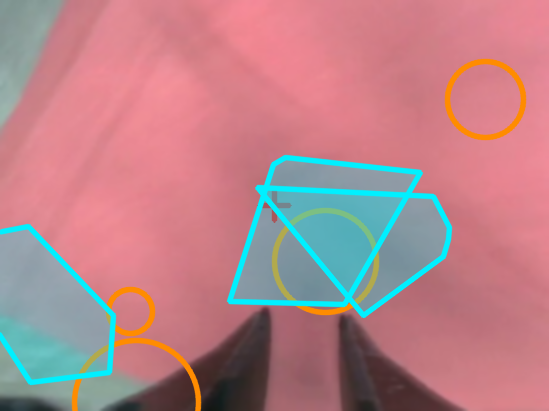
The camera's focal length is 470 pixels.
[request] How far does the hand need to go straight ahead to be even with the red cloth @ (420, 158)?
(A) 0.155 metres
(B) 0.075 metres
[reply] (B)
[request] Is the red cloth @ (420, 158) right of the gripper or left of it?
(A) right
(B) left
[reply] (A)
